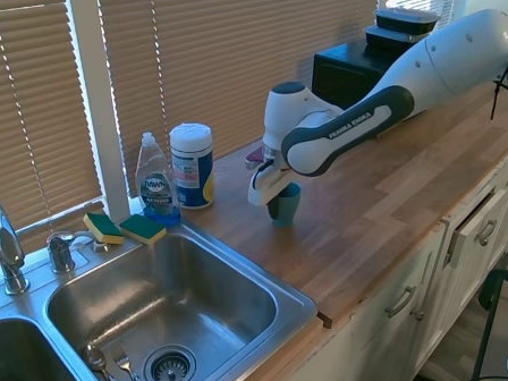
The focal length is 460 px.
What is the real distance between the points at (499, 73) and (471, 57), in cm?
5.9
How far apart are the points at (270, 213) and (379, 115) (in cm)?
42.9
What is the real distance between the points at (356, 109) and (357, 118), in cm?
1.5
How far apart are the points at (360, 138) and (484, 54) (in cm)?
22.1
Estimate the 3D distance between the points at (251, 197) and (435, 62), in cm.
45.4
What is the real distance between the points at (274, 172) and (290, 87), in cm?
18.7
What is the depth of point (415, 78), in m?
0.733
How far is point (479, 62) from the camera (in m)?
0.682
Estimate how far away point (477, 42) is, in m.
0.671
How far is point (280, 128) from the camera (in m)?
0.932
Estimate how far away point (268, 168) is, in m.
0.986
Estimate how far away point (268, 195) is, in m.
1.005
